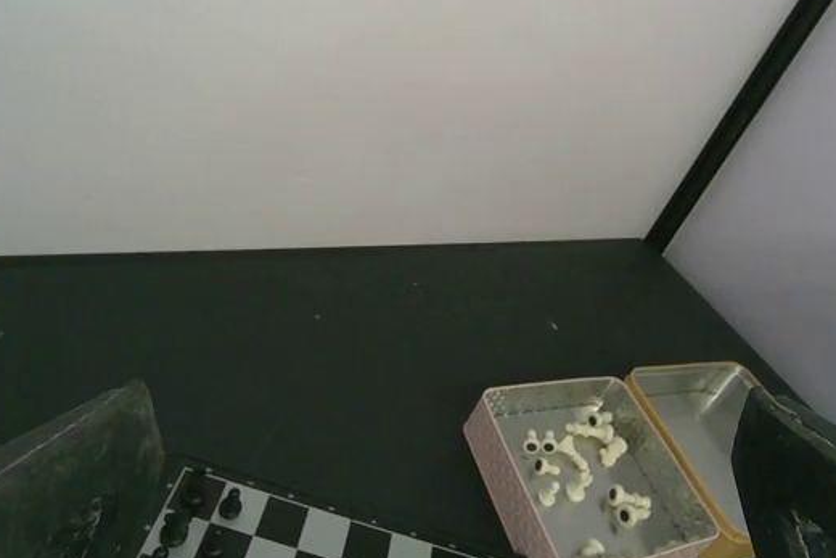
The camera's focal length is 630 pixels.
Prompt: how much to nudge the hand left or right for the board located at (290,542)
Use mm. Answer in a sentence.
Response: My estimate is 112 mm left.

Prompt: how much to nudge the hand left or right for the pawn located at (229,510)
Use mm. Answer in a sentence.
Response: My estimate is 154 mm left.

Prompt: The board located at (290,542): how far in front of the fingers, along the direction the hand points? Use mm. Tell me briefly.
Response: 221 mm.

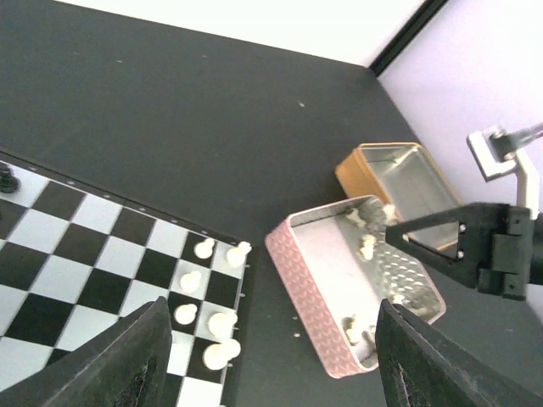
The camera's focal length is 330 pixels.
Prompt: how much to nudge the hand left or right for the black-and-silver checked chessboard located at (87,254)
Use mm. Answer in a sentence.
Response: My estimate is 155 mm left.

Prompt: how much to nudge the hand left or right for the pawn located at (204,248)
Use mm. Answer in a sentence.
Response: My estimate is 68 mm left.

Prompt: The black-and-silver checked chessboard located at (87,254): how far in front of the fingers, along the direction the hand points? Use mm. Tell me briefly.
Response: 153 mm.

